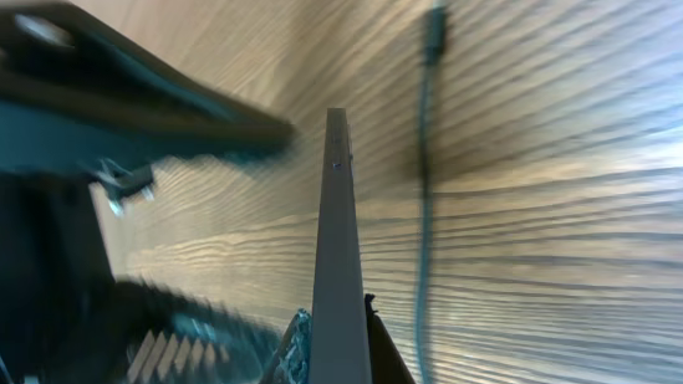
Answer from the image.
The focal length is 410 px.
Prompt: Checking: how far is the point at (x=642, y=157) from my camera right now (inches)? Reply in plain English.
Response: The range from the camera to the point at (x=642, y=157) is 5.4 in.

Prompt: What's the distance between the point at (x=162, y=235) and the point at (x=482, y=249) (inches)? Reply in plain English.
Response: The point at (x=162, y=235) and the point at (x=482, y=249) sit about 20.5 in from each other.

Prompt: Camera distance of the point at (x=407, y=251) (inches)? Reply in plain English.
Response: In this image, the depth of the point at (x=407, y=251) is roughly 8.9 in.

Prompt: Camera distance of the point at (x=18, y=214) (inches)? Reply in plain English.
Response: Measured from the camera, the point at (x=18, y=214) is 5.2 in away.

